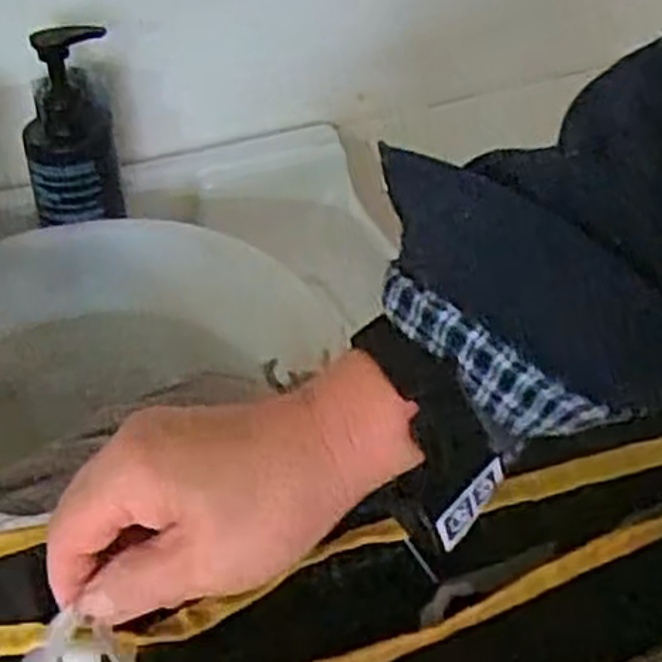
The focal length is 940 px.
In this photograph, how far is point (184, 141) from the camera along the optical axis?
2.324 ft

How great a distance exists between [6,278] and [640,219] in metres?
0.41

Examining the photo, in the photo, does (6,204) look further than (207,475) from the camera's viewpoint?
Yes

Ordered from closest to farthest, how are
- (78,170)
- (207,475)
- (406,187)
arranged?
1. (207,475)
2. (406,187)
3. (78,170)

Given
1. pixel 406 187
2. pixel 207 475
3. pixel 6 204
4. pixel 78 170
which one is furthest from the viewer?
pixel 6 204

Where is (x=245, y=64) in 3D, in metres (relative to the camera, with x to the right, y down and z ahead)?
(-0.064, -0.202, 0.688)

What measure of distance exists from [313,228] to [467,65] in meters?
0.21

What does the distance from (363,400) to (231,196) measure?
1.305 feet

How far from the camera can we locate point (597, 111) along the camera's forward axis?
36.2 centimetres

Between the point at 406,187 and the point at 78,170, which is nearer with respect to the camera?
the point at 406,187

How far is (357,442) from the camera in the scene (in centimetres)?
33.8

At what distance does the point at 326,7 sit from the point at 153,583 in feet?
1.60

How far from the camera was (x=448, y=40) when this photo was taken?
0.77 m

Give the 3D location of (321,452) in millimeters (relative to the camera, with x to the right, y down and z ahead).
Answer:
(-4, 41, 335)

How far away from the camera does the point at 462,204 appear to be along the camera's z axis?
14.59 inches

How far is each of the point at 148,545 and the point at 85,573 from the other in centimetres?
2.8

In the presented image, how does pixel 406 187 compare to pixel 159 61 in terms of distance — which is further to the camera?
pixel 159 61

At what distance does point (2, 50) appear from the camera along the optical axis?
59.1 centimetres

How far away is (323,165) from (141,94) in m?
0.16

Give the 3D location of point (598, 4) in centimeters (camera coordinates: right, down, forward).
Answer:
(23.8, -29.1, 82.9)

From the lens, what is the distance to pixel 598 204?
14.05 inches

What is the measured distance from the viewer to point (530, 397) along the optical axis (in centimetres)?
34.3

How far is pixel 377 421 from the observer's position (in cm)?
33.8
